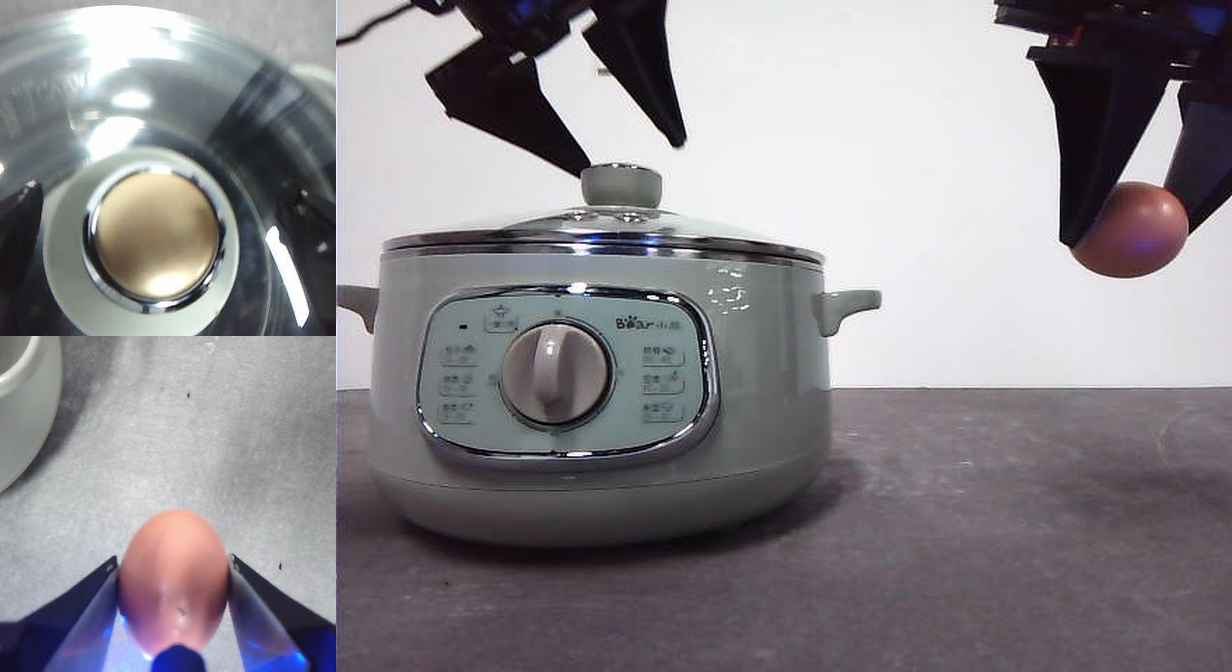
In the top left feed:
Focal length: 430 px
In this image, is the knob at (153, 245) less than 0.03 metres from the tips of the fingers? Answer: yep
